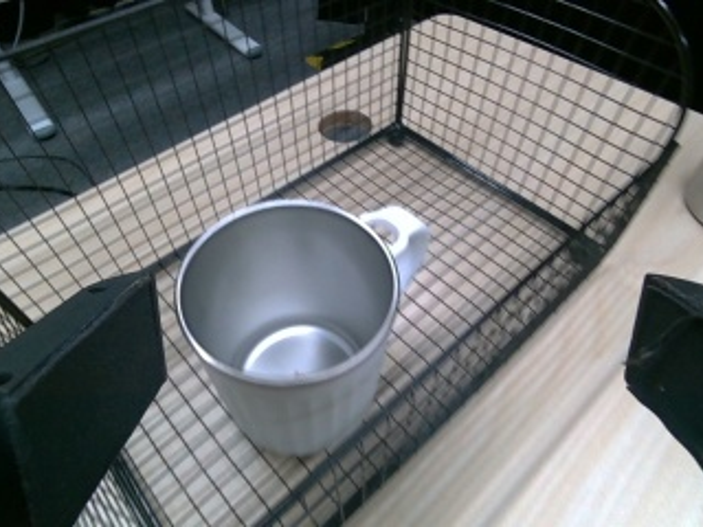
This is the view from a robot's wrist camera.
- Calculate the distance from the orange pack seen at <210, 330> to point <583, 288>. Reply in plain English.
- There isn't an orange pack in this view.
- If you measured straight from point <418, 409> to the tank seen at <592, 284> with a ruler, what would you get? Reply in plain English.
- I can't spot any tank.
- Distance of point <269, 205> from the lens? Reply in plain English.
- Point <269, 205> appears at a camera distance of 21.0 cm.
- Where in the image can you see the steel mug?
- <293, 319>
